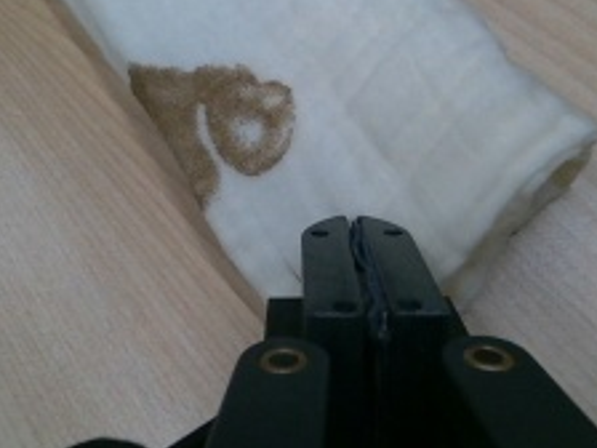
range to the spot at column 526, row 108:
11.8 cm
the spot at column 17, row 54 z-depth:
14.8 cm
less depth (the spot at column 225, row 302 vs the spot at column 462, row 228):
the spot at column 462, row 228
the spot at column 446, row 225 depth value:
9.7 cm
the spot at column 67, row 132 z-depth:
13.8 cm
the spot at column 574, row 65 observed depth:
13.0 cm
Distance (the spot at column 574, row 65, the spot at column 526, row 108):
2.3 cm
